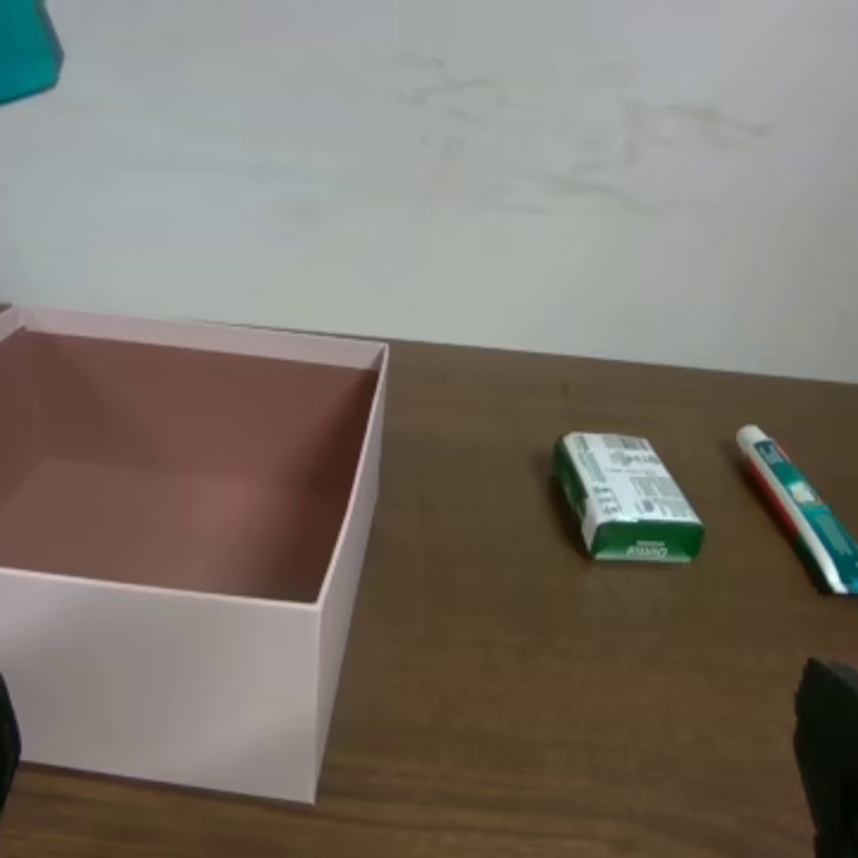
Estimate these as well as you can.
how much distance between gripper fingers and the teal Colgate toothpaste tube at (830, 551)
approx. 381 millimetres
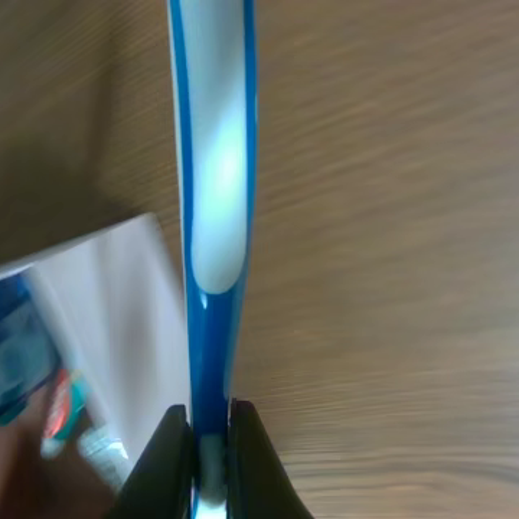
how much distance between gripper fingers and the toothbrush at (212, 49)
approx. 71 millimetres
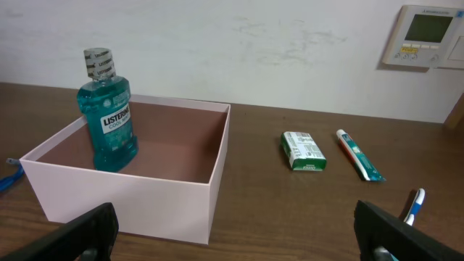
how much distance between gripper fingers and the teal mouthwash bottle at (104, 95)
approx. 265 millimetres
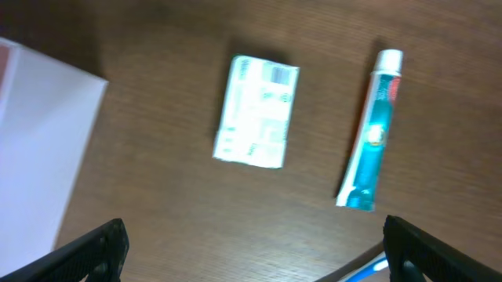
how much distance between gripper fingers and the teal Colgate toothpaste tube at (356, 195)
approx. 173 millimetres
